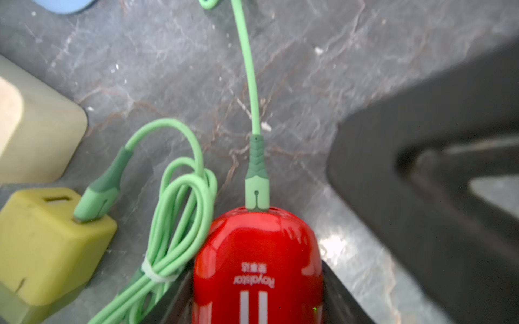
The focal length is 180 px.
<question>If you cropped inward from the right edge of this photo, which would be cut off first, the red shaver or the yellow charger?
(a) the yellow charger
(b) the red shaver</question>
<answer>b</answer>
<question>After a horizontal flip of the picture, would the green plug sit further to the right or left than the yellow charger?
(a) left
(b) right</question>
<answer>a</answer>
